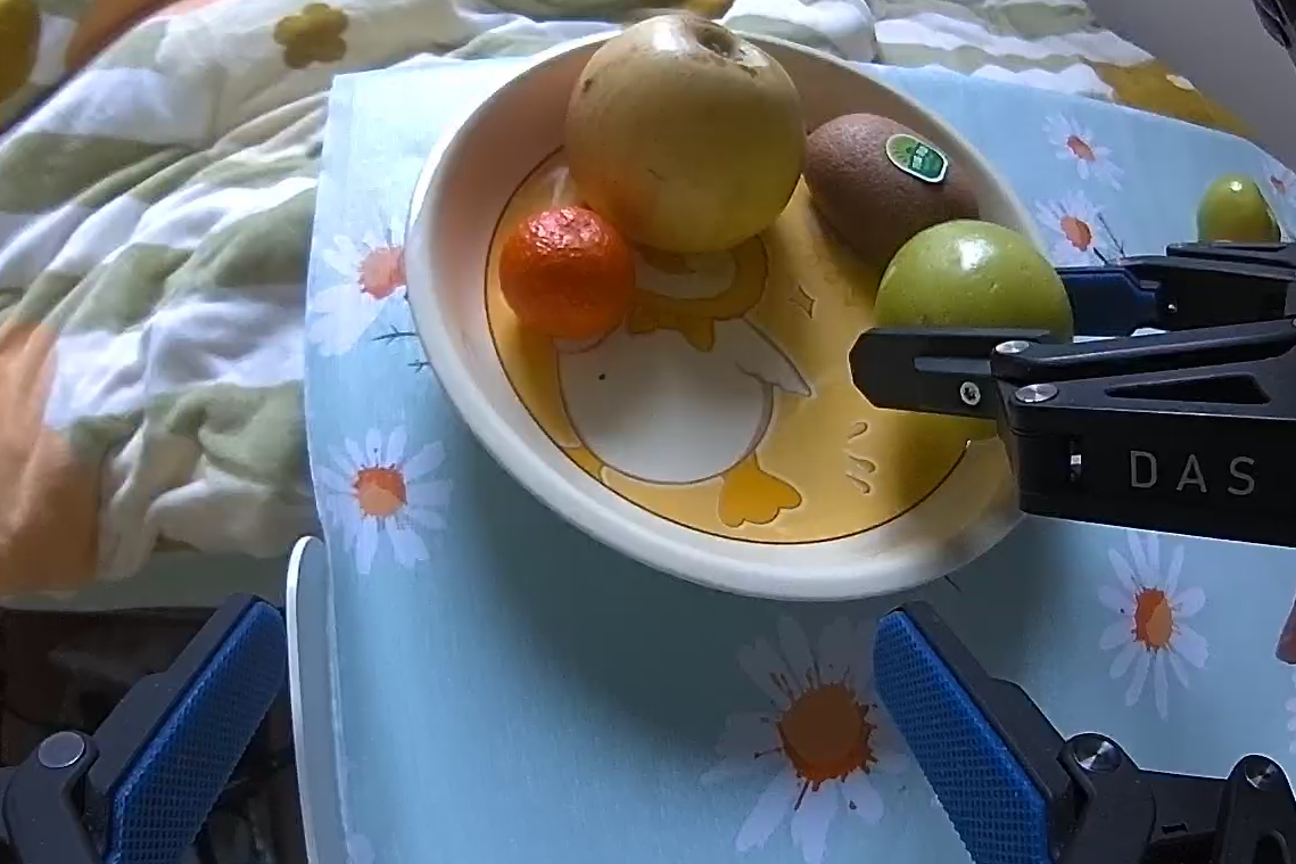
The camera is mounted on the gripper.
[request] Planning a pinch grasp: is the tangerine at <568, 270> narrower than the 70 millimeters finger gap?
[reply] yes
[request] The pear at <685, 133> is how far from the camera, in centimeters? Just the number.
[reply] 16.9
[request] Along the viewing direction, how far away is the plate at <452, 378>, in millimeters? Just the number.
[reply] 154
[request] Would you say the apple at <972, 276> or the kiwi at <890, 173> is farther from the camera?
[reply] kiwi
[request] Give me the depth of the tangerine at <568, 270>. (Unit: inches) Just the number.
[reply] 6.7
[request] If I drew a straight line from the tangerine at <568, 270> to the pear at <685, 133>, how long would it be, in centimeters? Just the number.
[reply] 4.7
